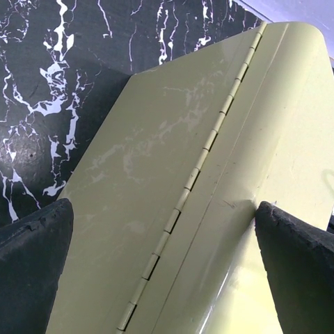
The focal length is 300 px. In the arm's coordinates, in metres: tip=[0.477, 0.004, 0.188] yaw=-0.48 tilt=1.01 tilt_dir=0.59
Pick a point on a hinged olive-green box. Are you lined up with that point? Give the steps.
Hinged olive-green box: pixel (266, 125)
Going straight down, the gripper lands at: (55, 182)
Offset right in the picture ≈ 0.051 m
Offset up in the picture ≈ 0.040 m
Picture right, in the arm's axes = (cos(yaw), sin(yaw)) = (cos(-0.48), sin(-0.48)) = (0.887, -0.462)
Picture up, in the arm's axes = (-sin(yaw), cos(yaw)) = (0.462, 0.887)
Move = offset right * picture right + offset up * picture up = 0.051 * (0.887, -0.462) + 0.040 * (0.462, 0.887) = (0.064, 0.012) m
Target = tip + move = (0.477, 0.004) + (0.064, 0.012) = (0.541, 0.016) m
Length of the move = sqrt(0.064^2 + 0.012^2) = 0.065 m
Lined up (within 0.02 m)? 0.065 >= 0.02, so no
